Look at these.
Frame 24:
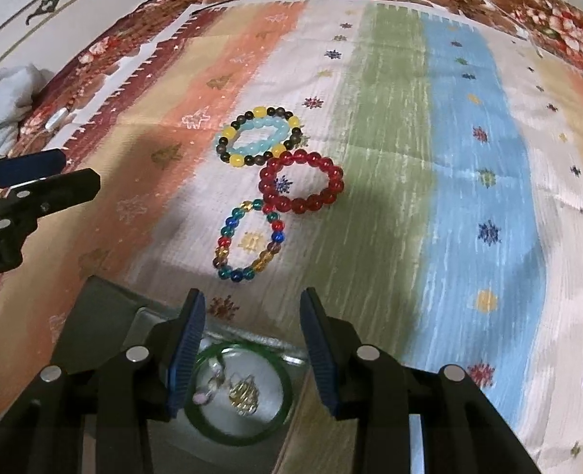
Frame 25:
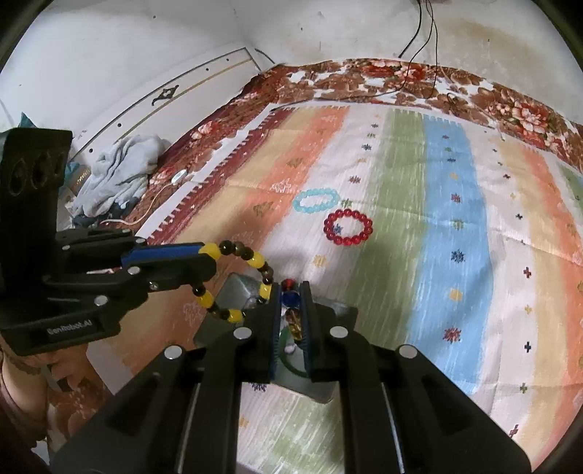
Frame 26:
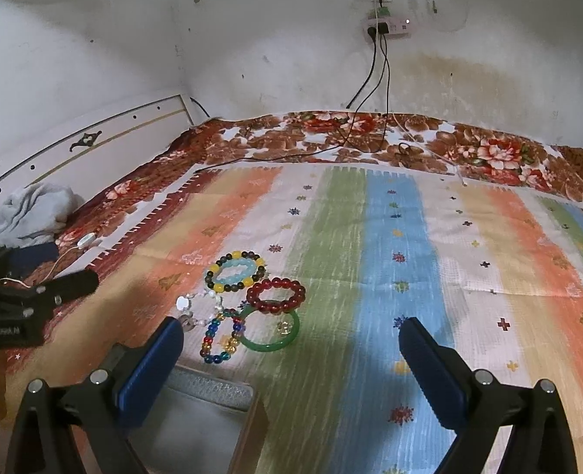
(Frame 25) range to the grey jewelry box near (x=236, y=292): 24 centimeters
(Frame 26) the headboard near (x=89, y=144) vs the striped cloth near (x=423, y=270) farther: the headboard
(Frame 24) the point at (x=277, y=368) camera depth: 19 centimeters
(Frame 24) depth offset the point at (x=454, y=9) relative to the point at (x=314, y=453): 27 centimeters
